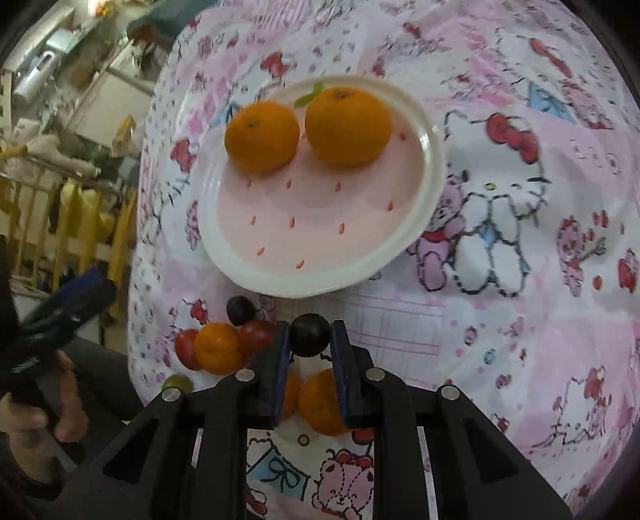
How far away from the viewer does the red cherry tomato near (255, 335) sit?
The distance from the camera to the red cherry tomato near (255, 335) is 6.5 inches.
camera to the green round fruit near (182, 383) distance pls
The green round fruit near (182, 383) lies at roughly 7.6 inches from the camera.
